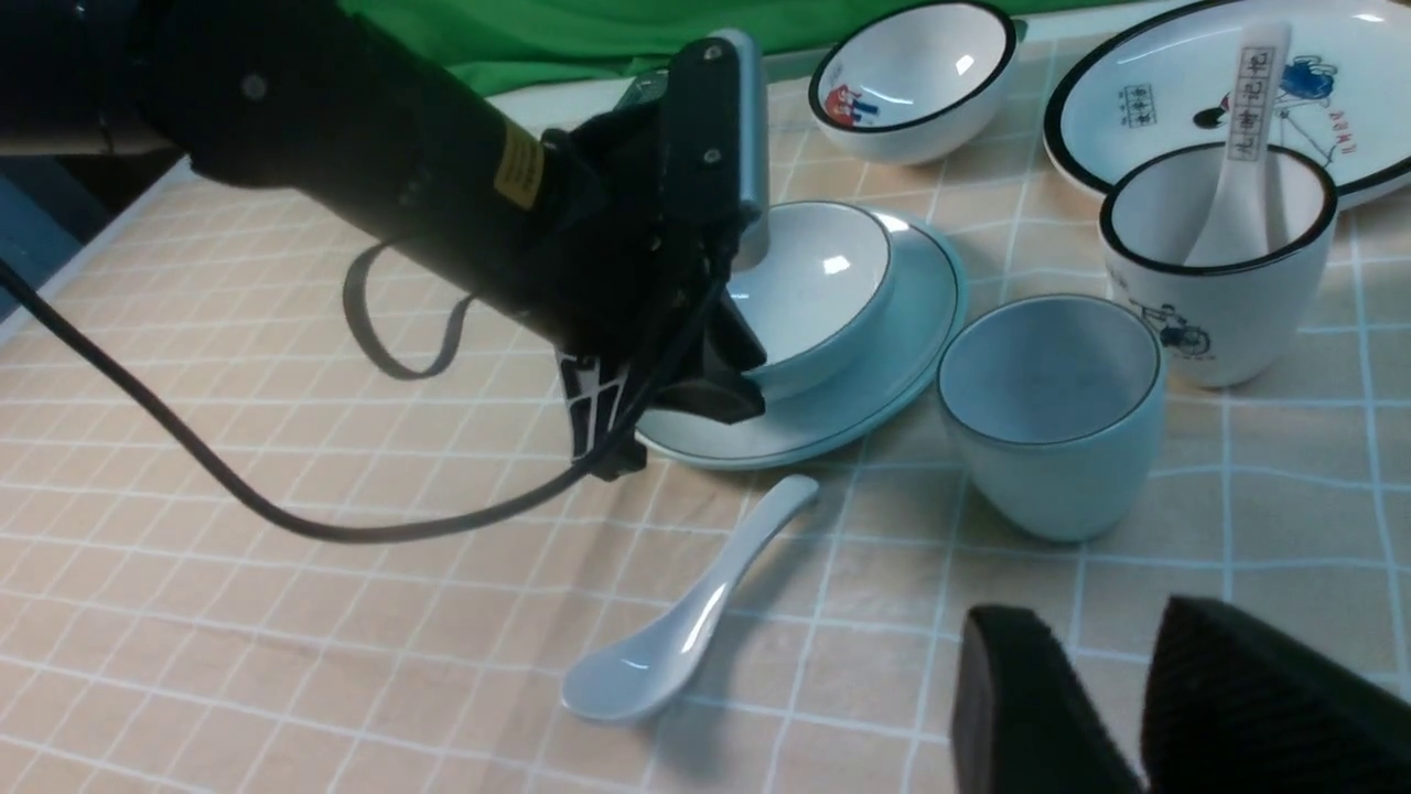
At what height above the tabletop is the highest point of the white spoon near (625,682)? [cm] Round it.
2cm

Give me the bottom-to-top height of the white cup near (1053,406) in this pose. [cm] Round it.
8cm

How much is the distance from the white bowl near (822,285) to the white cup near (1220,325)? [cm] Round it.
17cm

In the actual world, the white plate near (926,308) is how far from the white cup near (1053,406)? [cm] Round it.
11cm

